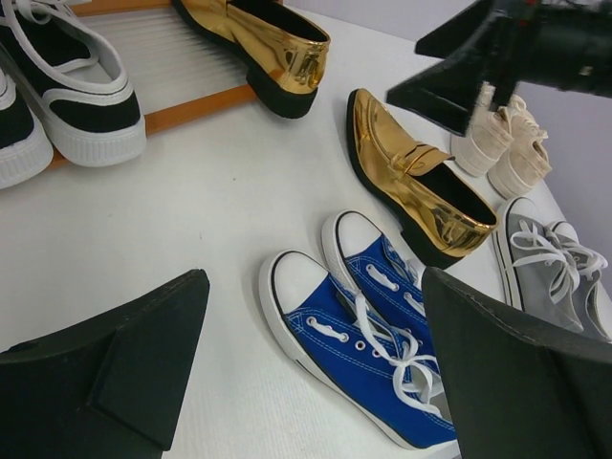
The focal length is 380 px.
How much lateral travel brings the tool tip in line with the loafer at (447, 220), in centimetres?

Approximately 16.7 centimetres to the right.

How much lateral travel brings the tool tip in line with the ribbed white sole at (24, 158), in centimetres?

Approximately 20.9 centimetres to the left.

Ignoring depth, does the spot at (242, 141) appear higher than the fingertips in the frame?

Yes.

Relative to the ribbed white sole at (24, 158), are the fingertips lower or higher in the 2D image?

The fingertips are lower in the 2D image.

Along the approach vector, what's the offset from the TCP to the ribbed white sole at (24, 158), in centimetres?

Still 12.8 centimetres.

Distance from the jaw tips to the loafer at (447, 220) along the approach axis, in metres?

Still 0.229 metres.

